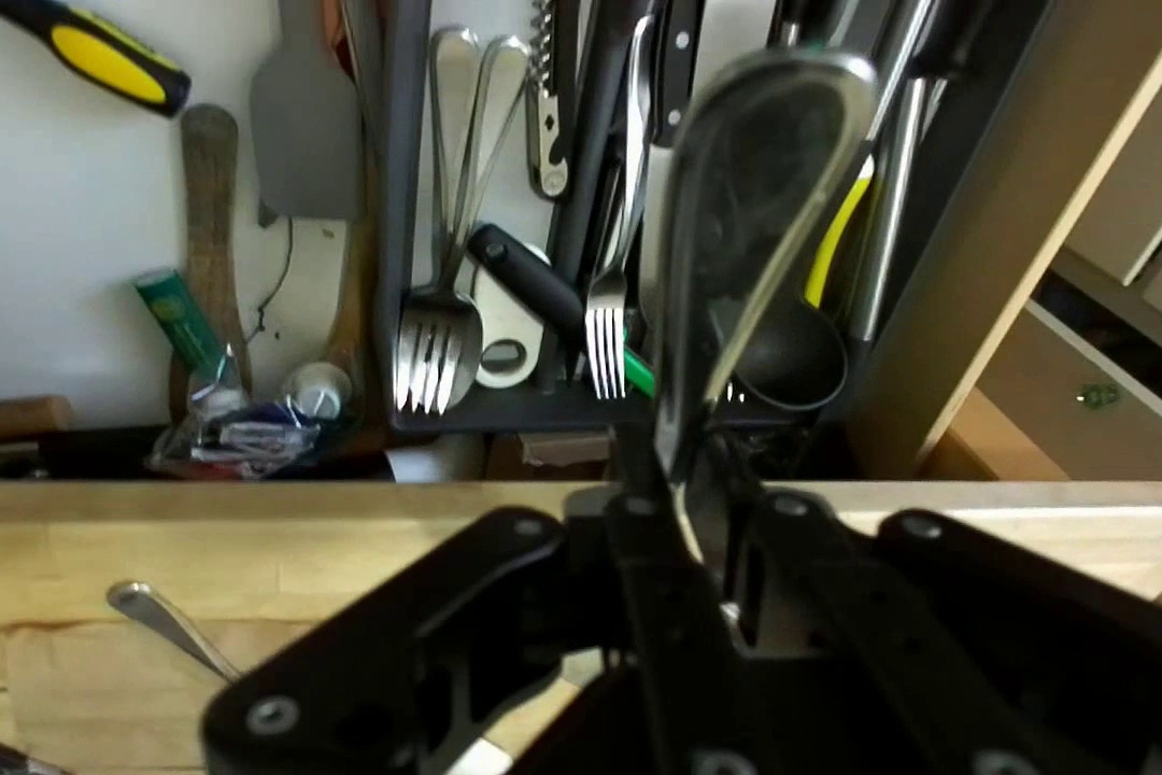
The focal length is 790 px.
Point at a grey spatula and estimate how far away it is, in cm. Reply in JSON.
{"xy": [303, 98], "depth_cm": 39.6}
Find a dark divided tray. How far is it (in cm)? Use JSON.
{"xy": [519, 410], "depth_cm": 51.0}
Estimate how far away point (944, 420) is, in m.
0.514
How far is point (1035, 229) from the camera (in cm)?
44.5
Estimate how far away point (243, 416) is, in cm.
45.2
